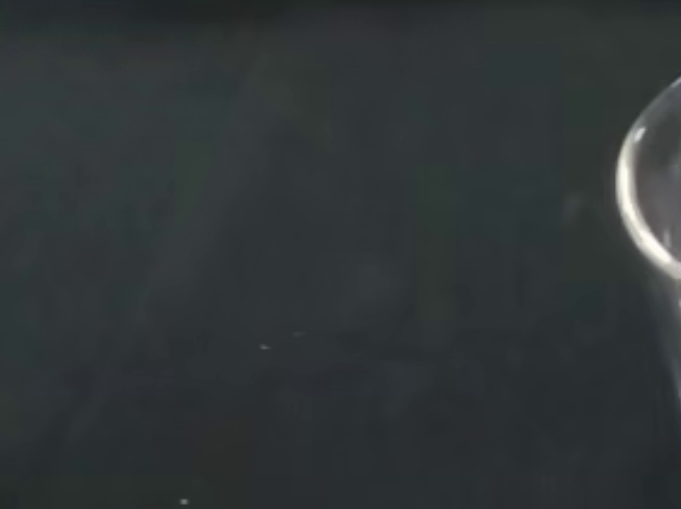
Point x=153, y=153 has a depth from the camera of 0.481m.
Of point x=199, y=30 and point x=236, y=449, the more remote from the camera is point x=199, y=30.
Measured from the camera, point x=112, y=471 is 0.406m away.
